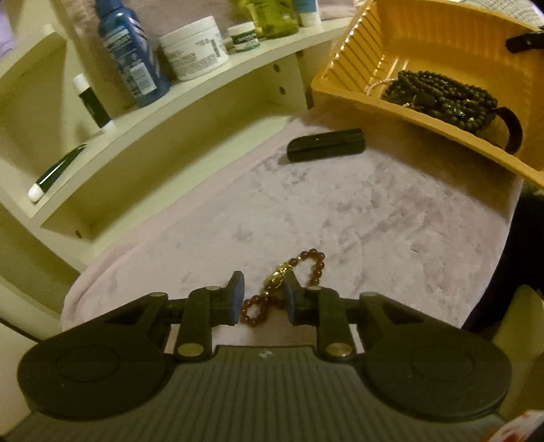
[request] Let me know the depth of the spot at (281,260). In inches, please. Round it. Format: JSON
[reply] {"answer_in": 7}
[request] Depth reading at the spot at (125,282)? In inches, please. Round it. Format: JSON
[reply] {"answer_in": 8}
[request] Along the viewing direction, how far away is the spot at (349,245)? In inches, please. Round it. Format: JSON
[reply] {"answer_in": 7}
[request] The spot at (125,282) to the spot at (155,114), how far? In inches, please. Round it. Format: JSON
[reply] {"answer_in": 6}
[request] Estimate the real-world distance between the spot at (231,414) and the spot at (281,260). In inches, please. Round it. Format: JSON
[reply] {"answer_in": 5}
